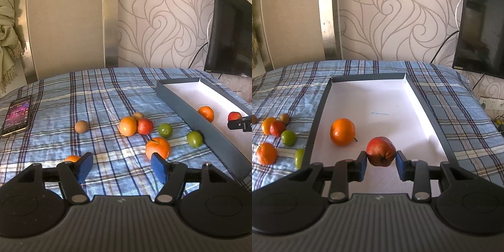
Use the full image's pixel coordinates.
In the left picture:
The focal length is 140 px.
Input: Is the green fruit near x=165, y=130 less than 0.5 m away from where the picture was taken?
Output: yes
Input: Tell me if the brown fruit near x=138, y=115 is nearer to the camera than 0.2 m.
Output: no
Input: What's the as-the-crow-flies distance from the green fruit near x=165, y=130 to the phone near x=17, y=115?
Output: 0.341 m
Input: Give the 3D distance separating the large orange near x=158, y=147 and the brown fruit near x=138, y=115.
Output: 0.090 m
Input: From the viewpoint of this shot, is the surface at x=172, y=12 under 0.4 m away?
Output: no
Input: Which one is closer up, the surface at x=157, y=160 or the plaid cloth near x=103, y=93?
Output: the surface at x=157, y=160
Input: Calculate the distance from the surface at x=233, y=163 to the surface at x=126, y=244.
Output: 0.226 m
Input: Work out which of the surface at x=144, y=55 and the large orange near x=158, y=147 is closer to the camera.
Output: the large orange near x=158, y=147
